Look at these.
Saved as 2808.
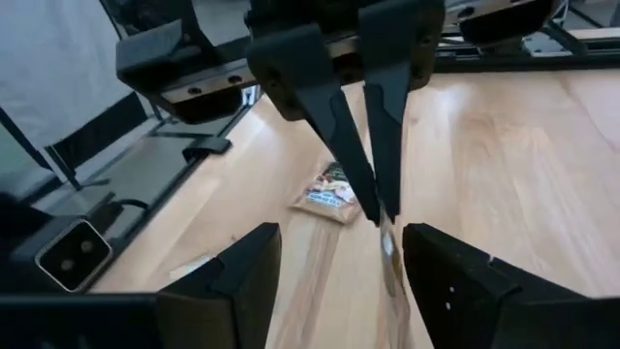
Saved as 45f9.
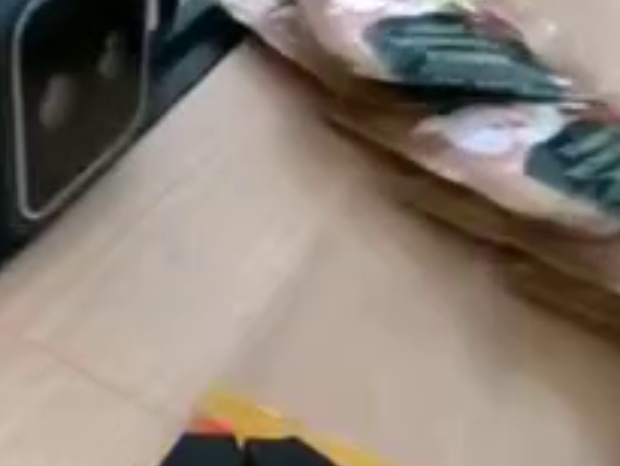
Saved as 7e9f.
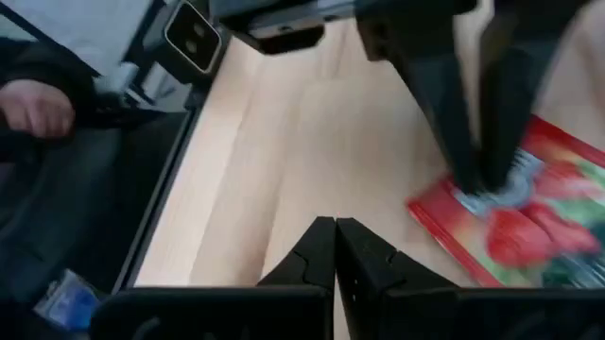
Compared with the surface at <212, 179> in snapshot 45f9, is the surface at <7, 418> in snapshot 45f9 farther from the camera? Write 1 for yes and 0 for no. 0
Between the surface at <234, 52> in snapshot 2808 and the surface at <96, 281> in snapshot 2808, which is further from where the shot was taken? the surface at <96, 281> in snapshot 2808
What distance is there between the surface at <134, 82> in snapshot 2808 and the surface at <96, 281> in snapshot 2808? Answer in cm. 20.2 cm
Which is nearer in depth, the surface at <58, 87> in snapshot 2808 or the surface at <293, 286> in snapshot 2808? the surface at <293, 286> in snapshot 2808
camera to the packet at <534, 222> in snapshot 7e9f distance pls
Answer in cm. 10.6 cm
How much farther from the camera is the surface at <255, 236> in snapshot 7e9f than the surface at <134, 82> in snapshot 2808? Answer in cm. 3.2 cm
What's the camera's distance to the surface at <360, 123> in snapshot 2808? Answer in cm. 39.4 cm
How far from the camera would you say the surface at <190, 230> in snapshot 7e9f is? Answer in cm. 18.4 cm
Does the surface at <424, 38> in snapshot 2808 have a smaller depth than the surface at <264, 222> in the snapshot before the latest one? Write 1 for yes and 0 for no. 1
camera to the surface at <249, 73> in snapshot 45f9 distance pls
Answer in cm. 23.8 cm
